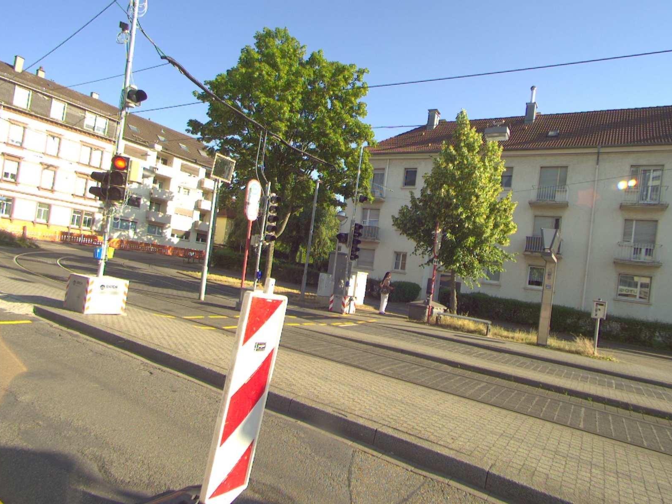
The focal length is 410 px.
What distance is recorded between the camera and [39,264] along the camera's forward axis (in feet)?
58.1

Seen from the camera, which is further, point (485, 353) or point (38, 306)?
point (485, 353)

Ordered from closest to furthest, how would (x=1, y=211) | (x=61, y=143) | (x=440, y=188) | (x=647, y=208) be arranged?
(x=440, y=188) < (x=647, y=208) < (x=1, y=211) < (x=61, y=143)

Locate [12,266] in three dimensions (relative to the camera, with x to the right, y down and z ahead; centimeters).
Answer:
(-1138, 51, 1532)

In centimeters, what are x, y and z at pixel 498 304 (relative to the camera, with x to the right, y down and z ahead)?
(848, 265, 2109)

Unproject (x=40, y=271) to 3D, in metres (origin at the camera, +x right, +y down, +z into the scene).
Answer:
(-10.35, 0.68, 15.21)

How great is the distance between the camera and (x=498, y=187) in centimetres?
1520

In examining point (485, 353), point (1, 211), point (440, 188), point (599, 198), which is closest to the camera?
point (485, 353)

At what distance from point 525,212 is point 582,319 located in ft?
26.0

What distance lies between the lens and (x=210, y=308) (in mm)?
11805

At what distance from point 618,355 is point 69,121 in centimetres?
5068

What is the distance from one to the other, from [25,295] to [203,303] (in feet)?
15.0

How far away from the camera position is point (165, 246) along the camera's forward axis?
53.5m

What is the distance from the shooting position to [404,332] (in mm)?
12535

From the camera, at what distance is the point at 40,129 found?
4245 centimetres

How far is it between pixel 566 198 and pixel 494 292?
22.0 feet

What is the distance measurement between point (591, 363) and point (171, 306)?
11.2 m

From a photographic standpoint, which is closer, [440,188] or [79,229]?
[440,188]

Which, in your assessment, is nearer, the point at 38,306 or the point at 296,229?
the point at 38,306

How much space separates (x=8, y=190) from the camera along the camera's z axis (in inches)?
1606

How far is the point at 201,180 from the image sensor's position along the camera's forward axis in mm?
56771

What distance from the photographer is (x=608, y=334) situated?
18457 mm

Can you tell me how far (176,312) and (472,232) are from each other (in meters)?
9.97
